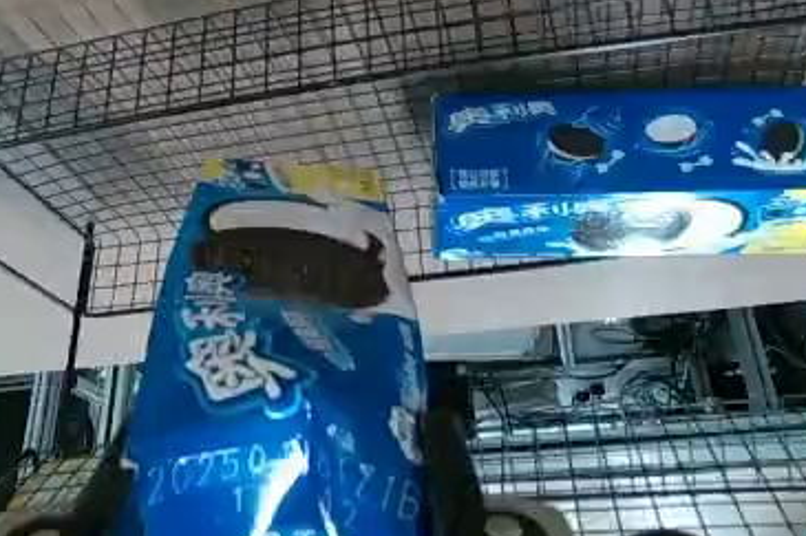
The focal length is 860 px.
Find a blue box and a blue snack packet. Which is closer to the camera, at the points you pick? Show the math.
Blue box: pixel (641, 170), depth ≈ 35.4 cm
Blue snack packet: pixel (281, 431), depth ≈ 12.8 cm
Compare the depths: 12.8 < 35.4
Answer: blue snack packet
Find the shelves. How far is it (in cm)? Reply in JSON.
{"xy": [385, 34], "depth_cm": 35.6}
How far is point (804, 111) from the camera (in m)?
0.363
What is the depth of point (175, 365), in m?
0.140
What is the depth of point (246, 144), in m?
0.428
